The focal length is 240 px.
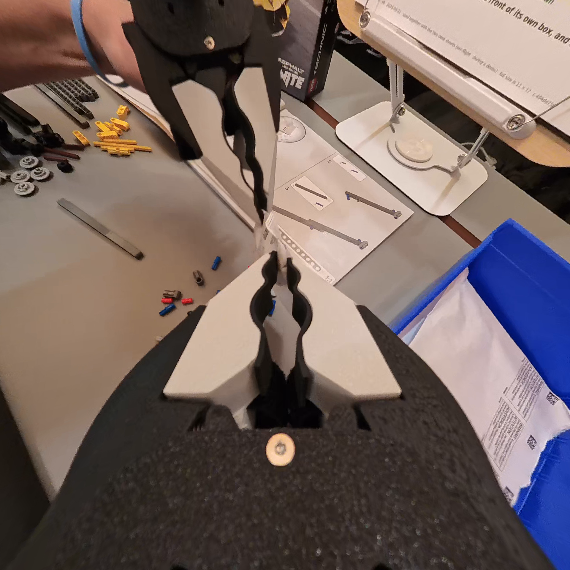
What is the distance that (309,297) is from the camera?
10.0 centimetres

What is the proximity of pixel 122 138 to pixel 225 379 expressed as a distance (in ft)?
1.323

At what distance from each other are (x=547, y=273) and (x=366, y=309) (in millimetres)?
231

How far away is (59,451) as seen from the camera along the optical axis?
0.622ft

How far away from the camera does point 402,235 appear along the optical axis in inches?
12.69

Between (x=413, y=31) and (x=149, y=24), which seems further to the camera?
(x=413, y=31)

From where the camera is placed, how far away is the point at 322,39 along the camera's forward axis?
344 mm

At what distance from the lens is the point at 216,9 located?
0.145 meters

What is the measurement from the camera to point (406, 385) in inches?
2.61

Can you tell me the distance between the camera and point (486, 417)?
0.724 ft

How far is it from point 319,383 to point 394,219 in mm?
317

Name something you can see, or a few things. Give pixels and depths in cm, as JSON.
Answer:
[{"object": "small white paper parts bag", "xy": [267, 236], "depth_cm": 15.3}, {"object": "instruction sheet", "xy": [339, 222], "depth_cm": 31.3}, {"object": "long dark beam", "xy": [98, 228], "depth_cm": 26.3}]

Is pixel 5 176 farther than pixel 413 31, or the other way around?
pixel 5 176

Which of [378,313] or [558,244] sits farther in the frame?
[558,244]

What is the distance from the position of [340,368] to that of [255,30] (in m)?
0.216

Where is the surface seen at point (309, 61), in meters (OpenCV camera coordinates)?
(0.036, -0.336, 0.358)

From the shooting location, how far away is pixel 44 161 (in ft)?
0.972

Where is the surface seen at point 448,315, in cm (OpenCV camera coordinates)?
(14.8, 2.8, 21.7)
